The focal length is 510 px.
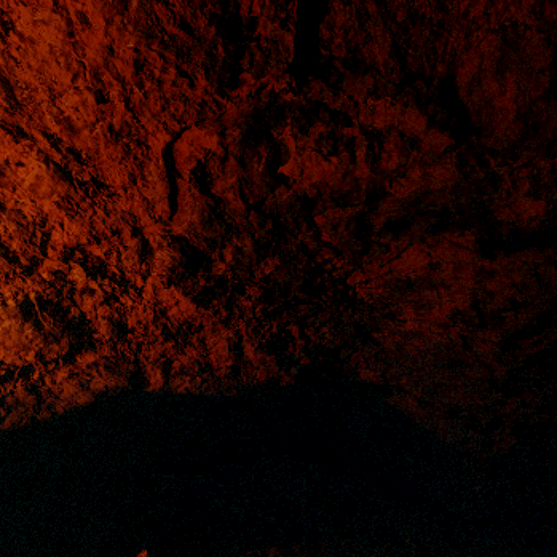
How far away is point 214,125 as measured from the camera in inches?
67.4

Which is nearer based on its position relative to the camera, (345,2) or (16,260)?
(345,2)

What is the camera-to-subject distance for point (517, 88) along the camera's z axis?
57.8 inches

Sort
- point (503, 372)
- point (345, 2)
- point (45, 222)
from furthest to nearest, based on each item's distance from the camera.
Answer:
point (503, 372) > point (45, 222) > point (345, 2)

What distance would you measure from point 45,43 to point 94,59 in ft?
0.54

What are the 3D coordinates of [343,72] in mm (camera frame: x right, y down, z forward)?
(186, -626, 1604)

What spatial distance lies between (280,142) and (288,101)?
15 cm

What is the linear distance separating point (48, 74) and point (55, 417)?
174 cm

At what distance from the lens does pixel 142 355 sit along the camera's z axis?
2427 millimetres

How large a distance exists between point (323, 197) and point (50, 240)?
1.14 metres

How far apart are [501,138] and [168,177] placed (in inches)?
42.3

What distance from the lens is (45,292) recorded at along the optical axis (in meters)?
2.18

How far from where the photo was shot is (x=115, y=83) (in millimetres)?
1590

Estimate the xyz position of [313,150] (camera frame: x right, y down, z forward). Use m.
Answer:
(0.11, -0.44, 1.80)

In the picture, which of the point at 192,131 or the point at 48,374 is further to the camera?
the point at 48,374

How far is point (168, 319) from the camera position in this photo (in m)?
2.33

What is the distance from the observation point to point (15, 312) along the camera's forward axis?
86.2 inches

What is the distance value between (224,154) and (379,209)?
59 centimetres

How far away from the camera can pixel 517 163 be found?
158 cm

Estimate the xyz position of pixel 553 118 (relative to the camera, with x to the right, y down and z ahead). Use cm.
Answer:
(69, -41, 146)

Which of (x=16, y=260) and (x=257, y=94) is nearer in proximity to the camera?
(x=257, y=94)

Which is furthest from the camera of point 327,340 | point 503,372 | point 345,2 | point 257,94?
point 327,340

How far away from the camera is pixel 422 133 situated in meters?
1.68
